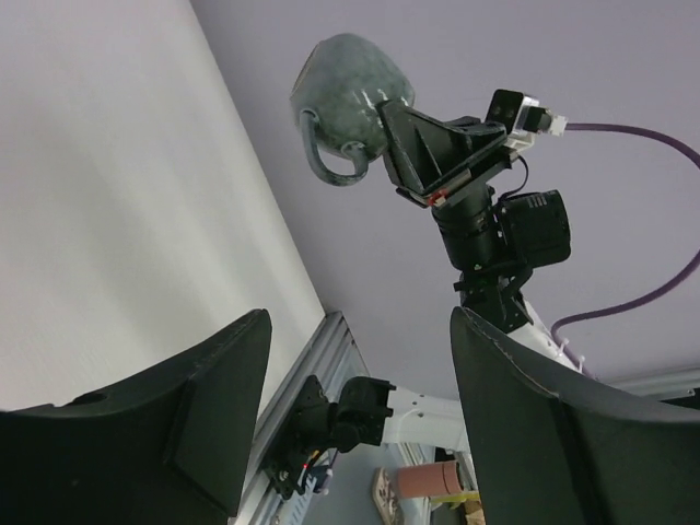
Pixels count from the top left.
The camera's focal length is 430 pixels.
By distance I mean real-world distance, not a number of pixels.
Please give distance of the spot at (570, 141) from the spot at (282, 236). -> 50.9 centimeters.
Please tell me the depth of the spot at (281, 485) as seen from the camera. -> 55.6 centimeters.
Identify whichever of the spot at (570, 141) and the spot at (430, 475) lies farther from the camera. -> The spot at (430, 475).
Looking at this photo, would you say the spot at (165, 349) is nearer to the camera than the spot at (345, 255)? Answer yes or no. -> Yes.
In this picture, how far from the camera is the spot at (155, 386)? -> 8.0 centimeters.
